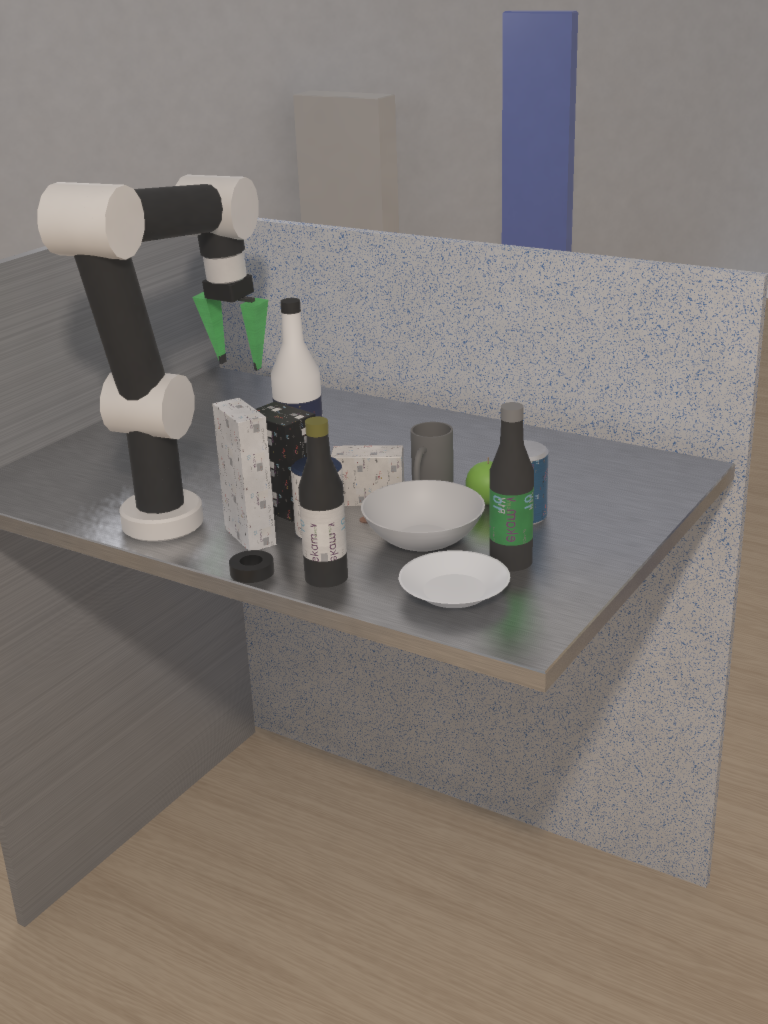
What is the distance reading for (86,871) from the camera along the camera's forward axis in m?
2.536

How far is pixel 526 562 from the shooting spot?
1.731m

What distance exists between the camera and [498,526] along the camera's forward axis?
5.600ft

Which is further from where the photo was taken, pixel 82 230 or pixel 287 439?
pixel 287 439

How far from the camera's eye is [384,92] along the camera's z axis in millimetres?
5195

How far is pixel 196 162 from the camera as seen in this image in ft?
16.454

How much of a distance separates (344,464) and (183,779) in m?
1.139

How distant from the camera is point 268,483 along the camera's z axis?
1782mm

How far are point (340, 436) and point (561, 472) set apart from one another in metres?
0.407

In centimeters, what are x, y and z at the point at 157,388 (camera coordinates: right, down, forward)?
(-31.8, -17.4, 176.7)

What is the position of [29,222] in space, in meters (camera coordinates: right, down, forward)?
(-1.371, -1.120, 4.862)

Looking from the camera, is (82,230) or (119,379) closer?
(82,230)

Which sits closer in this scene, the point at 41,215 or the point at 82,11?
the point at 41,215

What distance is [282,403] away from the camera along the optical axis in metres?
1.931

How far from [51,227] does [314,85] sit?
372.9 cm

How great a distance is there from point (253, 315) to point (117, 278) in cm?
36.0

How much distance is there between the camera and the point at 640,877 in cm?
247.5
